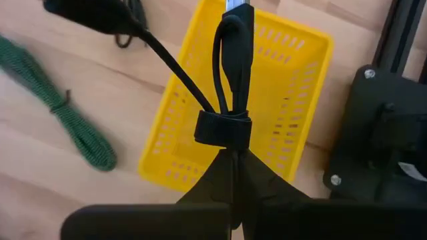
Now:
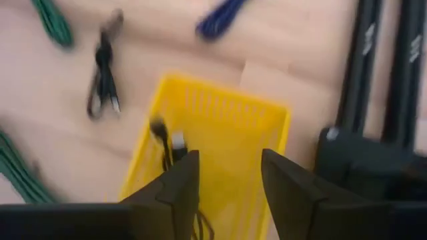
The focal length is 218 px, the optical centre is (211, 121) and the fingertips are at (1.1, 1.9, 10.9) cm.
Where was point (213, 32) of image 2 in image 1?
out of view
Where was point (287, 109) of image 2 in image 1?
[329, 41]
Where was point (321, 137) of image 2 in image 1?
[357, 76]
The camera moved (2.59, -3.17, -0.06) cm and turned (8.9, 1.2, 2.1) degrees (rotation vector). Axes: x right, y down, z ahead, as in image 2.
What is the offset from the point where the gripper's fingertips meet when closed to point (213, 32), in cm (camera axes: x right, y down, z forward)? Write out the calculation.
Same point in image 1: out of view, so can't triangulate
Depth ≈ 25.3 cm
Right of the camera = (x − centre x) × depth / focal length = (213 − 211) × 25.3 / 218 = 0.2 cm
Down from the camera = (y − centre y) × depth / focal length = (32 − 121) × 25.3 / 218 = -10.3 cm
Offset = (right, down, depth) − fingertips = (0.2, -10.3, 25.3) − (1.1, 1.9, 10.9) = (-0.9, -12.2, 14.4) cm
If I closed now, would that point be between the fingertips? no
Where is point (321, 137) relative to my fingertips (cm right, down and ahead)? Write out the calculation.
Same point in image 1: (357, 76)
Lens distortion: small
Corrected for the turn = (357, 76) rotated by (-8.9, -1.2, -2.1) degrees = (346, 106)
Parallax in y = 106 − 137 = -31 px
Pixels from centre = 106 − 121 = -15 px
Depth = (focal length × move down − pixels from centre × move ahead) / parallax = (218 × (-3.17) − (-15) × (-0.06)) / (-31) = (-691.06 − 0.9) / (-31) = -691.96 / (-31) = 22.3 cm
Right of the camera = (x − centre x) × depth / focal length = (321 − 211) × 22.3 / 218 = 11.3 cm
Down from the camera = (y − centre y) × depth / focal length = (137 − 121) × 22.3 / 218 = 1.6 cm
Offset = (right, down, depth) − fingertips = (11.3, 1.6, 22.3) − (1.1, 1.9, 10.9) = (10.2, -0.3, 11.4) cm
If I closed now, would that point be between the fingertips? no
